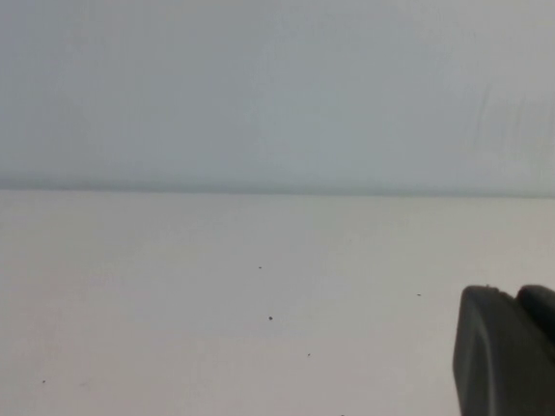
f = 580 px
| camera range to the surface at [454, 166] | 70.4cm |
| the surface at [454, 166] distance from the surface at [509, 255] | 17.9cm |
| extra camera distance the surface at [253, 86] compared to the surface at [203, 332] | 22.9cm |
| the surface at [35, 244] depth value | 59.9cm |
